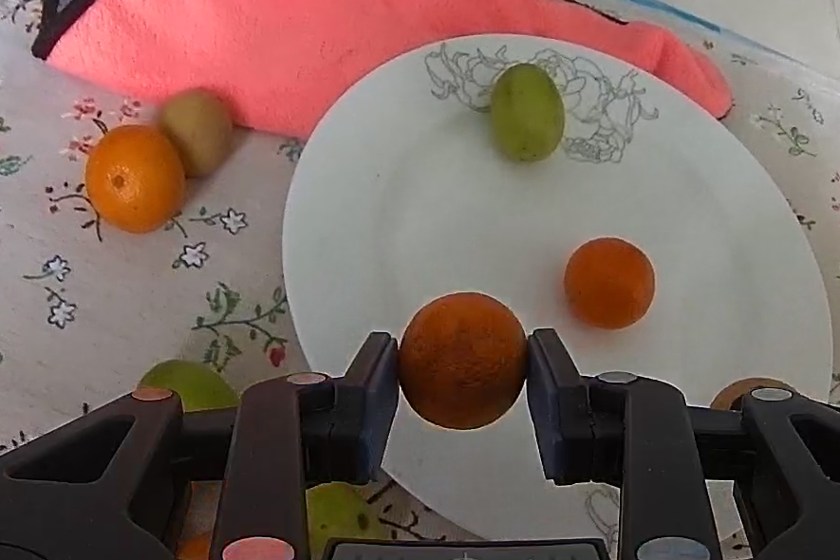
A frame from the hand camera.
Q1. the green fruit at (527, 115) how wide
Reply in plain English.
A1. Side to side, the width of the green fruit at (527, 115) is about 1.1 in.

Q2. Which one is farther, camera-wise: the orange at (137, 183) or the green fruit at (527, 115)? Reply in plain English.
A2. Of the two, the orange at (137, 183) and the green fruit at (527, 115), the farther is the green fruit.

Q3. Estimate the true distance between the green fruit at (527, 115) and the orange at (137, 183). Reply in plain English.
A3. The green fruit at (527, 115) and the orange at (137, 183) sit about 5.3 in from each other.

Q4. How far does the pink cloth lie from the point of view of this shot? Reply in plain English.
A4. The camera sees the pink cloth at a depth of 10.0 in.

